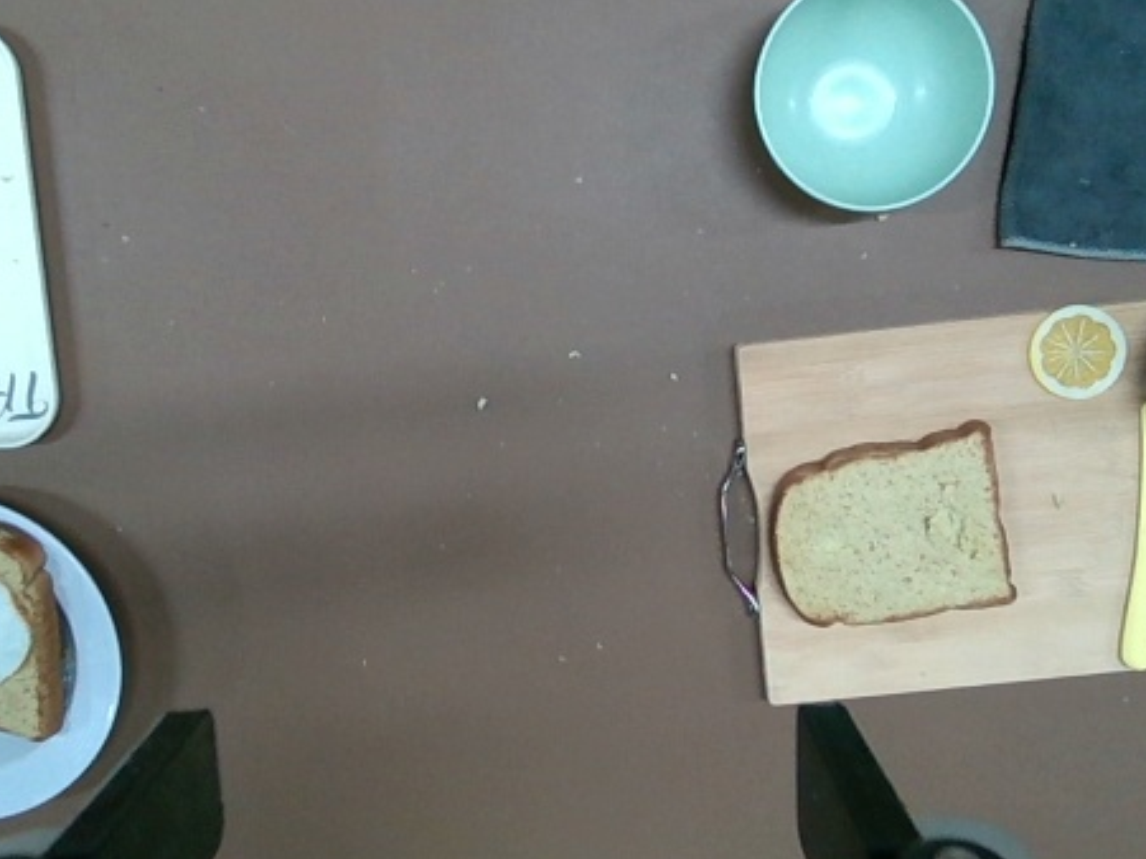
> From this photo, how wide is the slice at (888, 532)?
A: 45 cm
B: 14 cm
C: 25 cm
B
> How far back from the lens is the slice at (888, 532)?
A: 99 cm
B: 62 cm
B
